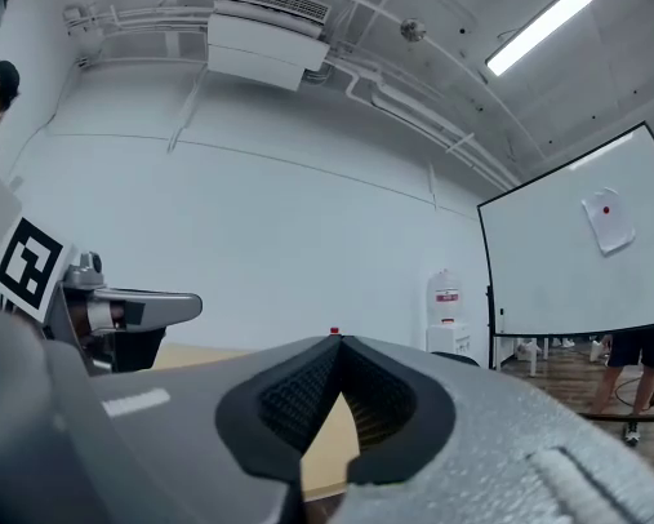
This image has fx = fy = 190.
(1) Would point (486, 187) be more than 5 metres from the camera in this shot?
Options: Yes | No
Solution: No
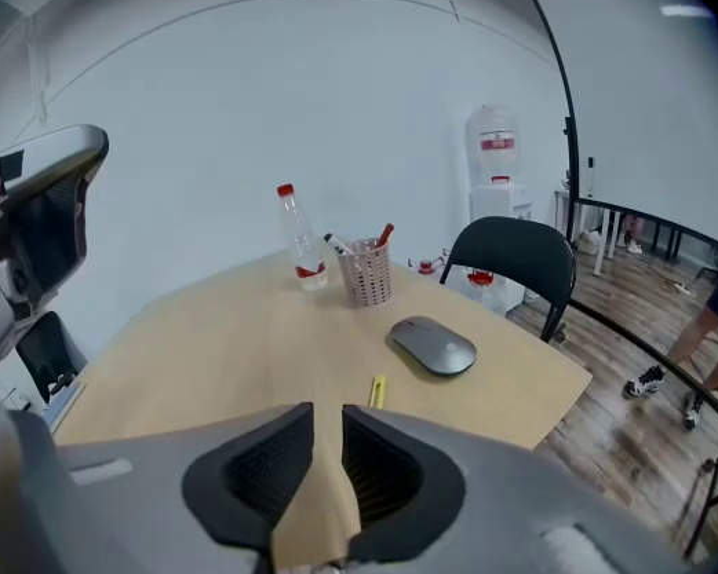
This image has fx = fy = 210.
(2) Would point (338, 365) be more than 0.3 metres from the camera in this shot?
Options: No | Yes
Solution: No
